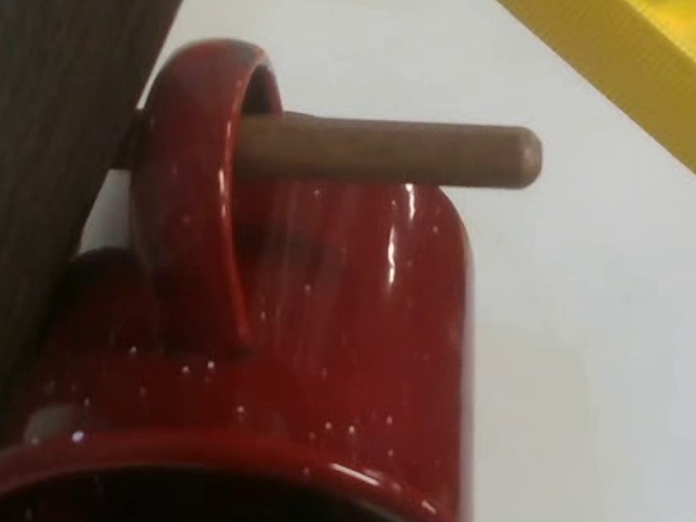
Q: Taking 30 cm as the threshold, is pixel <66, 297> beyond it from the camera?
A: no
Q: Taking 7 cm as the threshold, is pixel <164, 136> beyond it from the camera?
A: yes
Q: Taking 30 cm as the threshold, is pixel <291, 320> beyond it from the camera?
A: no
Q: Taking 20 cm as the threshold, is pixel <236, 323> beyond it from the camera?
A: no
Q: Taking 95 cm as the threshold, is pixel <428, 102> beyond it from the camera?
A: no
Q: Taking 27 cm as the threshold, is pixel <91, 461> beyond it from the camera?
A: no
